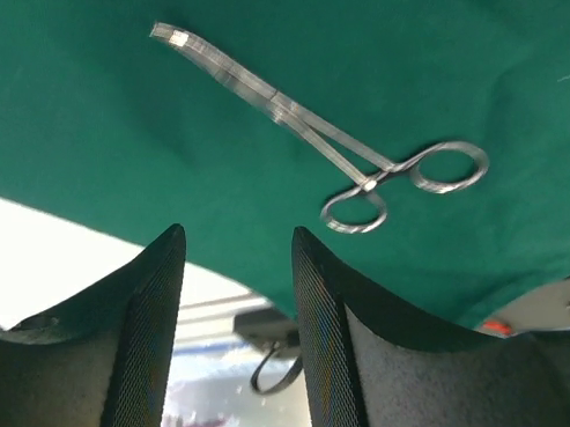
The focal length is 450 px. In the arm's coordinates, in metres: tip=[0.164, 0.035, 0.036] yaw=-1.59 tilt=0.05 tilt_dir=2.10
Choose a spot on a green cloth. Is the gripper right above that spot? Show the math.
Green cloth: pixel (424, 16)
Going straight down, the gripper lands at: (242, 166)
Offset right in the image ≈ 0.047 m
Offset up in the image ≈ 0.064 m
Image right, in the arm's axes = (cos(yaw), sin(yaw)) = (cos(-1.59), sin(-1.59)) = (-0.019, -1.000)
Image up, in the arm's axes = (-sin(yaw), cos(yaw)) = (1.000, -0.019)
Move = offset right * image right + offset up * image up = 0.047 * (-0.019, -1.000) + 0.064 * (1.000, -0.019) = (0.063, -0.048) m
Target = tip + move = (0.164, 0.035) + (0.063, -0.048) = (0.227, -0.013) m
Length of the move = sqrt(0.063^2 + (-0.048)^2) = 0.079 m
Lined up (within 0.02 m)? 0.079 >= 0.02, so no
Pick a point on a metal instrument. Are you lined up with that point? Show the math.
Metal instrument: pixel (206, 56)
Going straight down, the gripper lands at: (242, 166)
Offset right in the image ≈ -0.010 m
Offset up in the image ≈ 0.051 m
Image right, in the arm's axes = (cos(yaw), sin(yaw)) = (cos(-1.59), sin(-1.59)) = (-0.019, -1.000)
Image up, in the arm's axes = (-sin(yaw), cos(yaw)) = (1.000, -0.019)
Move = offset right * image right + offset up * image up = -0.010 * (-0.019, -1.000) + 0.051 * (1.000, -0.019) = (0.051, 0.009) m
Target = tip + move = (0.164, 0.035) + (0.051, 0.009) = (0.215, 0.044) m
Length of the move = sqrt(0.051^2 + 0.009^2) = 0.052 m
Lined up (within 0.02 m)? 0.052 >= 0.02, so no
